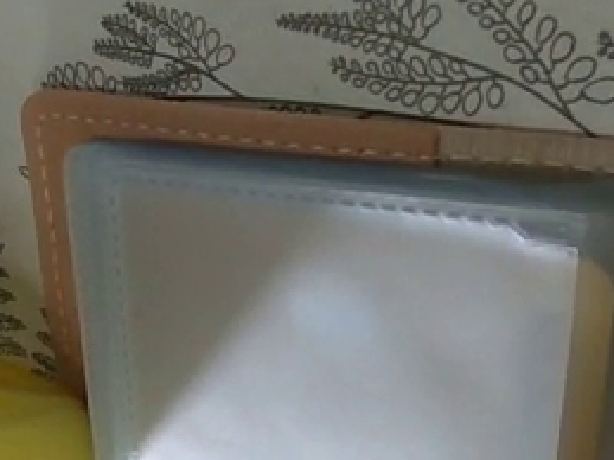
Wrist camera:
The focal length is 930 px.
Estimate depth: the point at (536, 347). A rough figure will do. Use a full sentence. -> From the look of it, the point at (536, 347) is 3 inches from the camera.
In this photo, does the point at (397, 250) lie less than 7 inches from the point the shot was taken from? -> Yep.
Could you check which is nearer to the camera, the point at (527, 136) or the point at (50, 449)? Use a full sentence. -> Looking at the point at (527, 136) and the point at (50, 449), the camera sits closer to the point at (527, 136).
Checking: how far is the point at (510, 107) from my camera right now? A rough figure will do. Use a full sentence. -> Along the camera's viewing axis, the point at (510, 107) is 4 inches out.
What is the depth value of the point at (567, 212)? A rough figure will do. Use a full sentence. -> Seen from the camera, the point at (567, 212) lies at a depth of 3 inches.
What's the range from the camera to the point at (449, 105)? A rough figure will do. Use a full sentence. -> The camera is separated from the point at (449, 105) by 4 inches.
